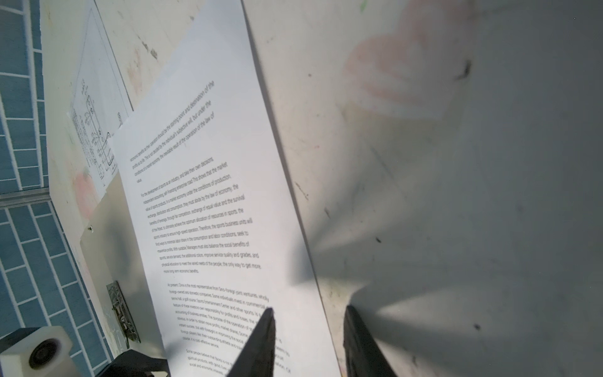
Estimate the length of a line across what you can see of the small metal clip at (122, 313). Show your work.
Real size ~ 9.9 cm
Edges: (111, 283), (133, 341)
Size in pixels = sqrt((133 - 111)**2 + (341 - 283)**2) = 62 px
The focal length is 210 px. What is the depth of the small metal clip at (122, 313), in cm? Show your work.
Depth = focal length * real size / size in pixels = 210 * 9.9 / 62 = 33.5 cm
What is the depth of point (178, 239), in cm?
17.6
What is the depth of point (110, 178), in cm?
25.2
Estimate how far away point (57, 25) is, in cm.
24.2
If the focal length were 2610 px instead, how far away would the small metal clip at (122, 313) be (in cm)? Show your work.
Depth = focal length * real size / size in pixels = 2610 * 9.9 / 62 = 416.8 cm
